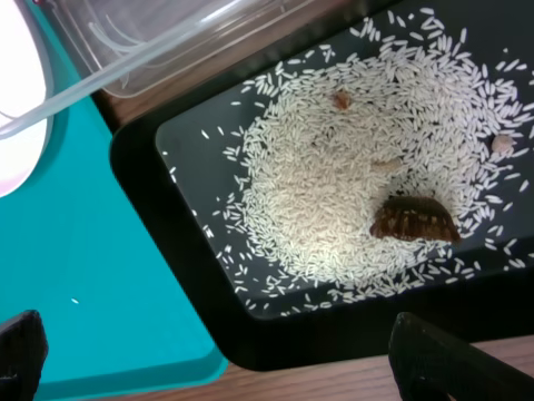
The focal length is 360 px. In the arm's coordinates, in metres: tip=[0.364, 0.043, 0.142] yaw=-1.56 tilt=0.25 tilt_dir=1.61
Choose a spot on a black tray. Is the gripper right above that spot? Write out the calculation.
Black tray: at (500, 305)
Spot straight below the gripper: (276, 160)
Error right in the image ≈ 0.136 m
Error up in the image ≈ -0.072 m
Image right, in the arm's axes = (cos(yaw), sin(yaw)) = (cos(-1.56), sin(-1.56)) = (0.011, -1.000)
Image up, in the arm's axes = (-sin(yaw), cos(yaw)) = (1.000, 0.011)
Move = error right × image right + error up × image up = 0.136 × (0.011, -1.000) + (-0.072) × (1.000, 0.011) = (-0.071, -0.137) m
New position = tip + move = (0.364, 0.043) + (-0.071, -0.137) = (0.293, -0.094) m
Length of the move = √((-0.071)² + (-0.137)²) = 0.154 m
Lined up (within 0.02 m)? 0.154 ≥ 0.02, so no
